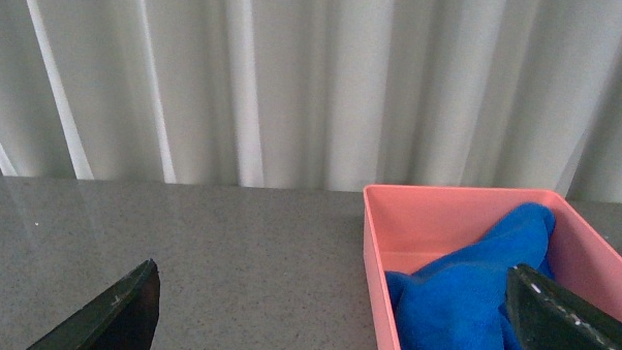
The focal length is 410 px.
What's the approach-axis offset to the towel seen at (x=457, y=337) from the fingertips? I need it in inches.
6

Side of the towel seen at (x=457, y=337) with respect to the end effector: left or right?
right

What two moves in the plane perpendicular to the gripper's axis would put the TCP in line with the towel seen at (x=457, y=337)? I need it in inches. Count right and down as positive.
[5, 9]

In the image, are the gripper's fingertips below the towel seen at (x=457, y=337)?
no

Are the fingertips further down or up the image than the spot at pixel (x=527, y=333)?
up

